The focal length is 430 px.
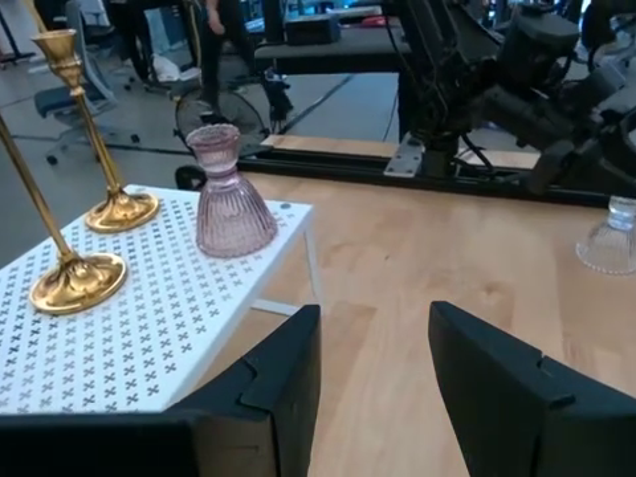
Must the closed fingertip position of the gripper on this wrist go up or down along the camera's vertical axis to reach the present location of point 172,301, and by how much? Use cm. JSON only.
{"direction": "down", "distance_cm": 2.4}

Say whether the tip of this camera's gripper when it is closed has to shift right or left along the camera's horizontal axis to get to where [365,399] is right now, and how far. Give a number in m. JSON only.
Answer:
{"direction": "right", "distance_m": 0.028}

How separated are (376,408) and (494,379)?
1.074 feet

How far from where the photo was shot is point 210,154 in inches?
12.21

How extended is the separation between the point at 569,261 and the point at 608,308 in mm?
82

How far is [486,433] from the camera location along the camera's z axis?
2.88 inches

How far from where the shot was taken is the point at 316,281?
1.432 feet

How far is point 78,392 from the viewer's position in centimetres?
24.4

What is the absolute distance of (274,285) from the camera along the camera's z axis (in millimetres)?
523

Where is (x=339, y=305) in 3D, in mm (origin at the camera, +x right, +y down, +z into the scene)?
(25, 76, 484)

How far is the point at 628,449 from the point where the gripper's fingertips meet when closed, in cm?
7.0

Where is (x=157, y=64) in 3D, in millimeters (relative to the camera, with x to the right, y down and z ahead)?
(-1708, -1849, 4605)

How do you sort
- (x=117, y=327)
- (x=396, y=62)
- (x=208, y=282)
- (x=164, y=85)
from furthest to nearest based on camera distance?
(x=164, y=85) > (x=396, y=62) > (x=208, y=282) > (x=117, y=327)

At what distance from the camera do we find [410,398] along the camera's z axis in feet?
1.23

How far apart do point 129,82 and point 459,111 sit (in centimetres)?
501.7

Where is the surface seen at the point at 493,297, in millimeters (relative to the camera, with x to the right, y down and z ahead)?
(196, 66, 471)

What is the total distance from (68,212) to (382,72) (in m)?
2.29

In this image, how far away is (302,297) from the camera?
0.50 meters

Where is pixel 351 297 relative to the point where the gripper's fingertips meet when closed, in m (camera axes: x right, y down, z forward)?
(0.025, 0.048, 0.384)

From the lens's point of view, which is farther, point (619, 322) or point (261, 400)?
point (619, 322)

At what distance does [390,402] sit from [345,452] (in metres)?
0.06

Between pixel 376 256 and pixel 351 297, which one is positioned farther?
pixel 376 256

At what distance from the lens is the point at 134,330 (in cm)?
28.2

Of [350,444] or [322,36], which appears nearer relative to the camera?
[350,444]

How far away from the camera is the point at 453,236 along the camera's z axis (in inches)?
22.70

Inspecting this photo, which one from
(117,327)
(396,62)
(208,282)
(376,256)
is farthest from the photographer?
(396,62)

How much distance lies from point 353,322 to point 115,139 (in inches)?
144.09
